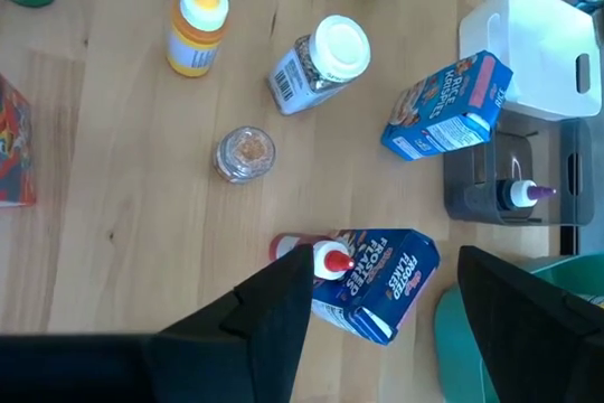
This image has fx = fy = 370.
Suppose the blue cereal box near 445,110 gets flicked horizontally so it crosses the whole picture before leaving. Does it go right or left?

left

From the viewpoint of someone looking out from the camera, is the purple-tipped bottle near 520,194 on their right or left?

right

